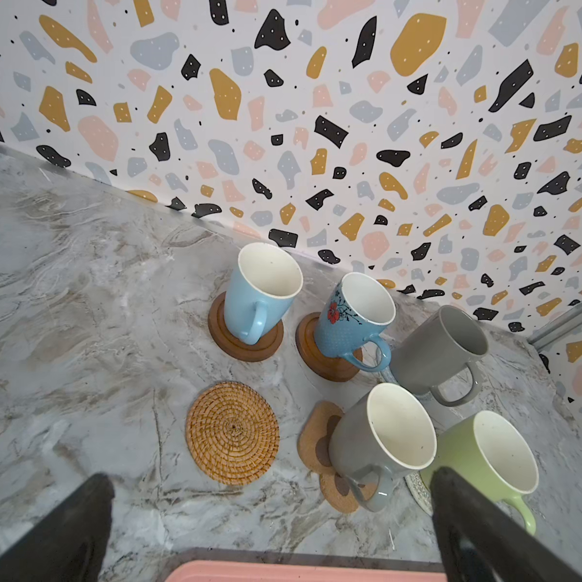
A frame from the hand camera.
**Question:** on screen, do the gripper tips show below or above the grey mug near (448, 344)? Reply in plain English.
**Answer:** In the picture, the gripper tips are below the grey mug near (448, 344).

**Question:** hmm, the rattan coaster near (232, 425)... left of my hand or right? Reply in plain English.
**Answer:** Relative to the end effector, the rattan coaster near (232, 425) falls on the left.

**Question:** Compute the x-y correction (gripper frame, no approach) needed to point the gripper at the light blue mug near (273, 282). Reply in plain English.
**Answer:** The alignment correction needed for the light blue mug near (273, 282) in the end effector's frame is 0.5 cm right and 7.9 cm down.

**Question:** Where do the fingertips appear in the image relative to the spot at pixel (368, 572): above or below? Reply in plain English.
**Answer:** The fingertips appear above the spot at pixel (368, 572) in the image.

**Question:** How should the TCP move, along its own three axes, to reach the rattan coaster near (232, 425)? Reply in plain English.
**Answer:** Measured from the fingertips in the end effector's frame, the rattan coaster near (232, 425) lies 4.2 cm left, 19.2 cm down and 20.6 cm forward.

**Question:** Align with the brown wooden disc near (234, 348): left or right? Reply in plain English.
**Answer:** With the gripper as reference, the brown wooden disc near (234, 348) sits to the left.

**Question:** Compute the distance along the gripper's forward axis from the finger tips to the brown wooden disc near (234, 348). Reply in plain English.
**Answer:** To be level with the brown wooden disc near (234, 348), the gripper must still advance 28.8 cm.

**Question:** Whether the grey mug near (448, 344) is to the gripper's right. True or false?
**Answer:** true

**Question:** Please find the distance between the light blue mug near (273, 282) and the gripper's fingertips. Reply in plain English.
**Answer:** Measured from the fingertips, the light blue mug near (273, 282) is 33.1 cm away.

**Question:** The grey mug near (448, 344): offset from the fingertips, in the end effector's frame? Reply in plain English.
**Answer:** The fingertips will meet the grey mug near (448, 344) after a gripper-frame move of 23.4 cm right, 15.2 cm down and 29.7 cm forward.

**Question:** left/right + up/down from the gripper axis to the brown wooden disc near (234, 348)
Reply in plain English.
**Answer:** Aligning the claw with the brown wooden disc near (234, 348) in the gripper frame takes 4.5 cm left and 15.1 cm down.

